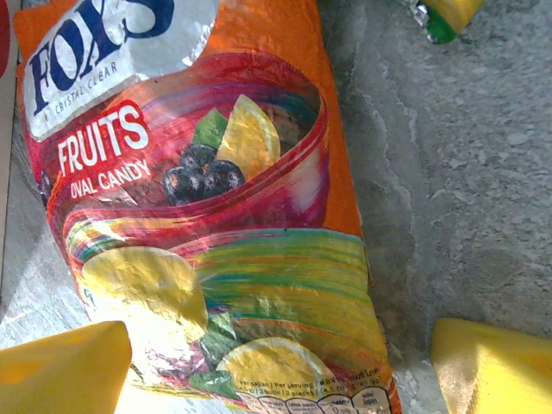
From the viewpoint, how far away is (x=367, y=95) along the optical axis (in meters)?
0.090

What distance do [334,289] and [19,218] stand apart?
0.183m

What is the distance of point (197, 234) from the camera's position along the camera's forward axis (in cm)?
8.6

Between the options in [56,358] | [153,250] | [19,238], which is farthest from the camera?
[19,238]

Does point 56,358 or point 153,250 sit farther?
point 153,250

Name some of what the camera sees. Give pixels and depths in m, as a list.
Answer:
- green packet (444, 13): 0.065 m
- orange packet (216, 216): 0.082 m

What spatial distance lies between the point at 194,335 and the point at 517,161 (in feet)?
0.302

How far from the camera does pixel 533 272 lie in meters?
0.080

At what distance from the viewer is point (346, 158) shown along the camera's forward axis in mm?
81

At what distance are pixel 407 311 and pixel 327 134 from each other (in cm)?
5.7

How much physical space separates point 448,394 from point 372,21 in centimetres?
9.8

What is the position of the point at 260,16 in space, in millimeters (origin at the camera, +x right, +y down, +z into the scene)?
(-4, -41, 71)

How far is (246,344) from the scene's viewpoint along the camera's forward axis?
85 millimetres

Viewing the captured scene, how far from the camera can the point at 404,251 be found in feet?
0.305

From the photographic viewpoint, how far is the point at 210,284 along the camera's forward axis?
0.282 feet

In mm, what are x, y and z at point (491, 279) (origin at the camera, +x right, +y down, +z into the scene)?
(54, 18, 85)

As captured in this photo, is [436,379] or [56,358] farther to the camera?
[436,379]

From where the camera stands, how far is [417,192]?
0.291 ft
